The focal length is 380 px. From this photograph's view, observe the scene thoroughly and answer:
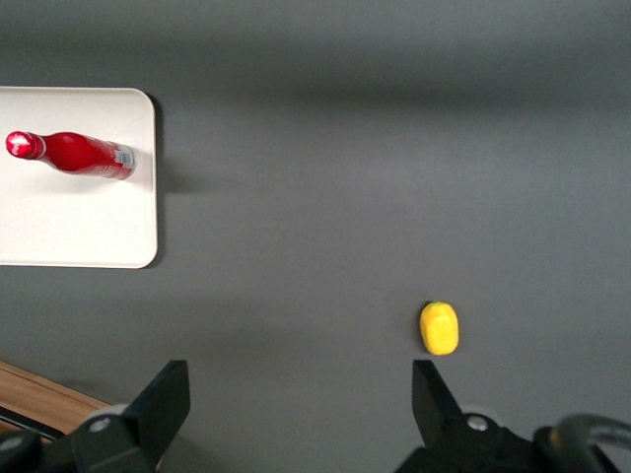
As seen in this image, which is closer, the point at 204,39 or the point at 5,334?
the point at 204,39

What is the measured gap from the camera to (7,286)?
0.587 metres

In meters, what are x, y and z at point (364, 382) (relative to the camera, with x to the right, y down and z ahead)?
(0.069, 0.228, 0.591)

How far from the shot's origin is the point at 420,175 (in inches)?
22.03

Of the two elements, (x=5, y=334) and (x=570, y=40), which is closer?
(x=570, y=40)

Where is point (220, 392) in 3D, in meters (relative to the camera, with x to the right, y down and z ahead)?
(-0.157, 0.246, 0.597)

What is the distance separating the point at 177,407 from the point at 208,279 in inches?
18.31

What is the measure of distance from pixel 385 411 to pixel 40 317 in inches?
22.12

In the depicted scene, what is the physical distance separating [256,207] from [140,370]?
0.318 metres

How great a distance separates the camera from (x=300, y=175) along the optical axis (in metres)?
0.563

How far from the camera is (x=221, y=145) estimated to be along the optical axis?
561mm

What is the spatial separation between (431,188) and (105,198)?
19.26 inches

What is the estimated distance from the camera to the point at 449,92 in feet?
1.797

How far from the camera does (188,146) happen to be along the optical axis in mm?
562

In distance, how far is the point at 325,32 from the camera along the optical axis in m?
0.543

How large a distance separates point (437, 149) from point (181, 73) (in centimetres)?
39.0

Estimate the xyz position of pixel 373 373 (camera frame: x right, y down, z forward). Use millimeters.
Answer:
(82, 213, 589)

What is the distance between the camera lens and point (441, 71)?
545 mm

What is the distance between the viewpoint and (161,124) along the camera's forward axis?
56.0cm

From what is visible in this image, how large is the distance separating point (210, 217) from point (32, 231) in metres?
0.279

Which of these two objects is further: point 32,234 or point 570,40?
point 32,234
